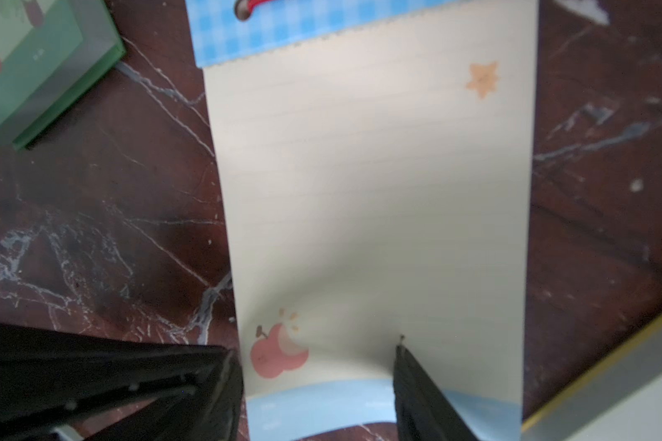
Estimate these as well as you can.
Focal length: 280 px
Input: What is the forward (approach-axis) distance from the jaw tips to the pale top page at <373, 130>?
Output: 2 centimeters
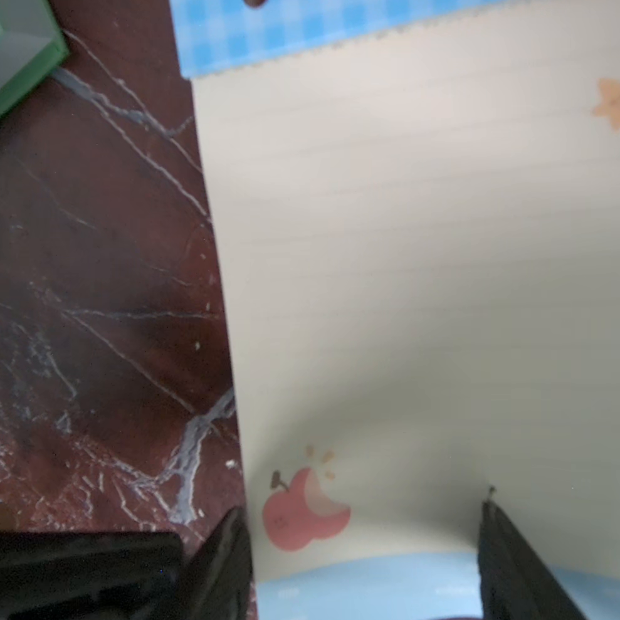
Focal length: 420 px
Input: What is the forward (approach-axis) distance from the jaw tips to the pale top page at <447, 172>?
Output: 2 centimeters
